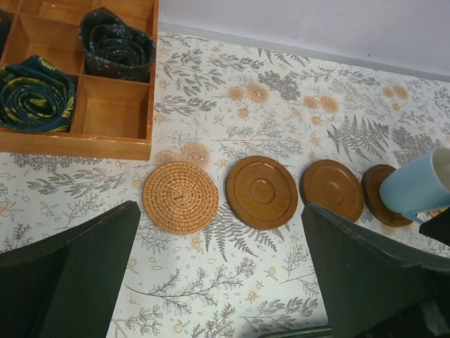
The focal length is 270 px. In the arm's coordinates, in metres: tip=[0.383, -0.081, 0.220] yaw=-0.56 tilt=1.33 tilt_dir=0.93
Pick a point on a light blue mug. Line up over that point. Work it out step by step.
Light blue mug: pixel (416, 188)
Where the gripper would land: (171, 259)
Gap right in the picture ≈ 0.328 m
Gap up in the picture ≈ 0.098 m
Picture right, in the arm's axes = (cos(yaw), sin(yaw)) = (cos(-0.56), sin(-0.56)) = (0.847, -0.531)
Picture up, in the arm's axes = (-sin(yaw), cos(yaw)) = (0.531, 0.847)
Move = gap right * picture right + gap up * picture up = 0.328 * (0.847, -0.531) + 0.098 * (0.531, 0.847) = (0.330, -0.091) m
New position = tip + move = (0.383, -0.081) + (0.330, -0.091) = (0.713, -0.172) m
Length of the move = sqrt(0.330^2 + (-0.091)^2) = 0.342 m
Already lined up (within 0.02 m)? 0.342 >= 0.02, so no
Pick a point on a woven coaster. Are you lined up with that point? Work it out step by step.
Woven coaster: pixel (180, 195)
Where the gripper would land: (171, 259)
Gap right in the picture ≈ 0.004 m
Gap up in the picture ≈ 0.080 m
Picture right, in the arm's axes = (cos(yaw), sin(yaw)) = (cos(-0.56), sin(-0.56)) = (0.847, -0.531)
Picture up, in the arm's axes = (-sin(yaw), cos(yaw)) = (0.531, 0.847)
Move = gap right * picture right + gap up * picture up = 0.004 * (0.847, -0.531) + 0.080 * (0.531, 0.847) = (0.046, 0.066) m
New position = tip + move = (0.383, -0.081) + (0.046, 0.066) = (0.429, -0.015) m
Length of the move = sqrt(0.046^2 + 0.066^2) = 0.080 m
Lined up (within 0.02 m)? 0.080 >= 0.02, so no
